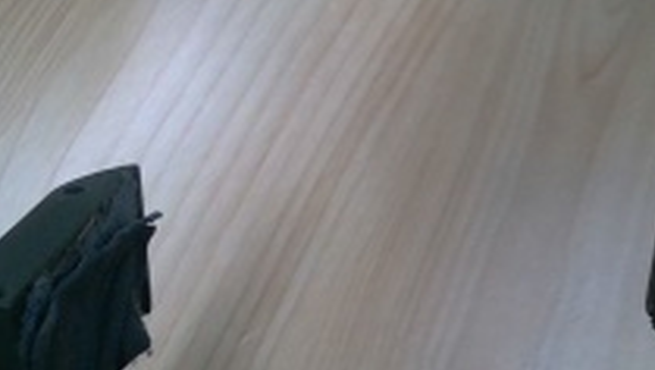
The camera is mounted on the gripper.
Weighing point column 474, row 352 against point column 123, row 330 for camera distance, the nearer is point column 123, row 330.
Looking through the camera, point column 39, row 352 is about sixty-eight millimetres away.
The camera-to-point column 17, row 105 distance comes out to one hundred sixty-four millimetres.
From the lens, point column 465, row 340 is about one hundred seventy millimetres away.
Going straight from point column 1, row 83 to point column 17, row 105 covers seven millimetres.
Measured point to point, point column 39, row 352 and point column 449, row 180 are one hundred thirty-six millimetres apart.
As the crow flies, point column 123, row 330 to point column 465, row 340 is one hundred six millimetres.
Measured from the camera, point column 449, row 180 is one hundred eighty-seven millimetres away.
